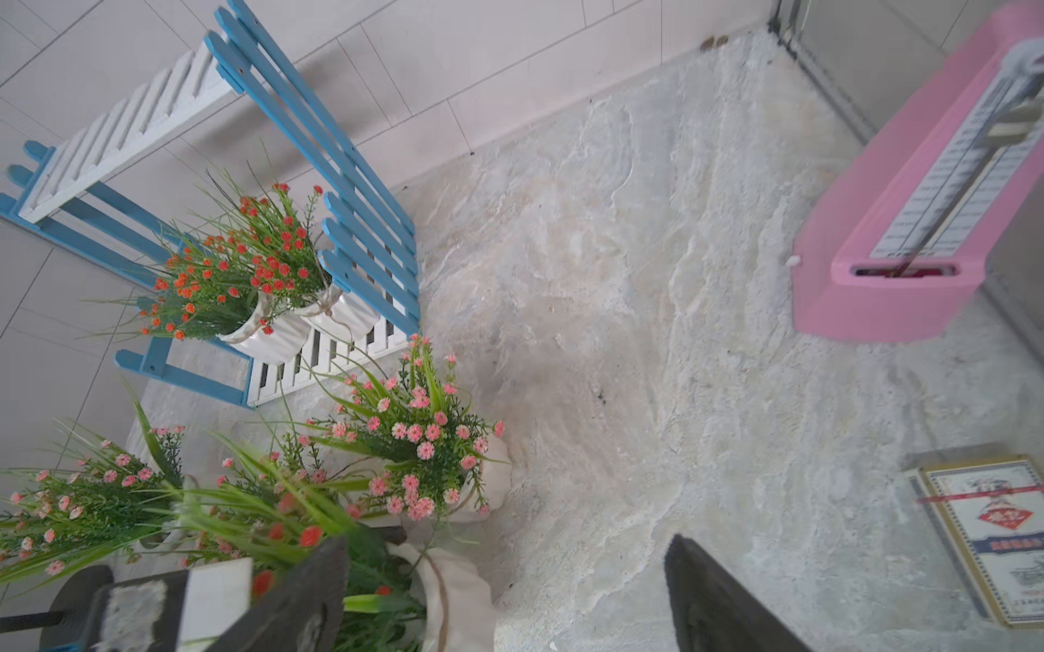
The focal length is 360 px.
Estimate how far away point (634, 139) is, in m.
0.475
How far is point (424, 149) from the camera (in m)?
0.620
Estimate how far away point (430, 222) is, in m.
0.555
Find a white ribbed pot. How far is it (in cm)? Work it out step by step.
Pixel: (342, 315)
Edges: (318, 298), (366, 334)
Apparent span = sqrt((366 - 318)^2 + (334 - 298)^2) = 60 px
Real span: about 7.2 cm
Distance from the camera = focal length * real span / apparent span = 360 * 7.2 / 60 = 43.2 cm
